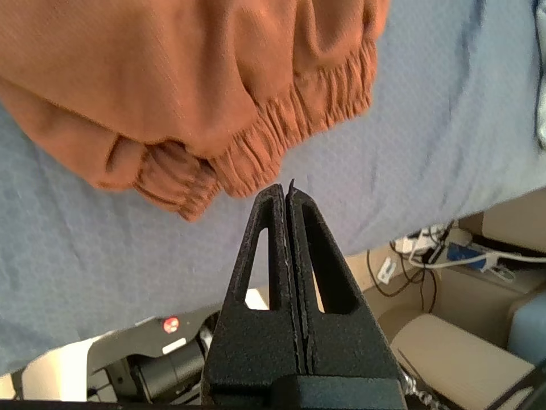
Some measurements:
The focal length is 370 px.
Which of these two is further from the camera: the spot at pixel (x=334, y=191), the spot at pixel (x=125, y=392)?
The spot at pixel (x=125, y=392).
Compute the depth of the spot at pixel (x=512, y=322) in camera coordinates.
47.2 inches.
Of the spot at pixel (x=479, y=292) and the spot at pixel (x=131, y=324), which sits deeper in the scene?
The spot at pixel (x=479, y=292).
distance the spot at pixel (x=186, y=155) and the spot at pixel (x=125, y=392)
25.1 inches.
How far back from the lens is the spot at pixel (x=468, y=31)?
13.0 inches.
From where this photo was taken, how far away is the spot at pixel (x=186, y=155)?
6.6 inches.
